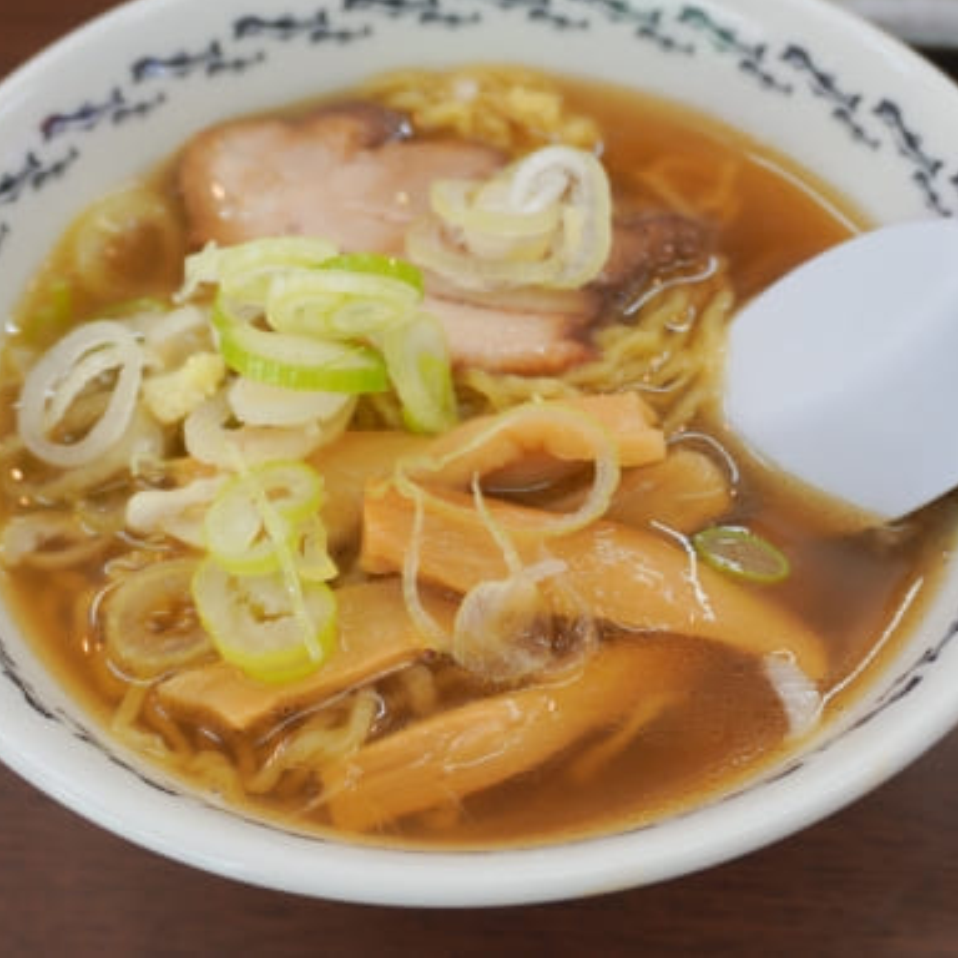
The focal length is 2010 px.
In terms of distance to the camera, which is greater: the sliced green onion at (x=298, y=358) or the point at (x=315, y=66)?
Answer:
the point at (x=315, y=66)
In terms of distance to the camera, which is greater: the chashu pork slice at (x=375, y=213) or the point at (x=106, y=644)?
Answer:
the chashu pork slice at (x=375, y=213)
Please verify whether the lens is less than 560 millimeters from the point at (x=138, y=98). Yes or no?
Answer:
yes
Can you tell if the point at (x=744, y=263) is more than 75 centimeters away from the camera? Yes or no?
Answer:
no
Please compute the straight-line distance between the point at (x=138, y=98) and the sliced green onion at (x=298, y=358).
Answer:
7.0 centimeters
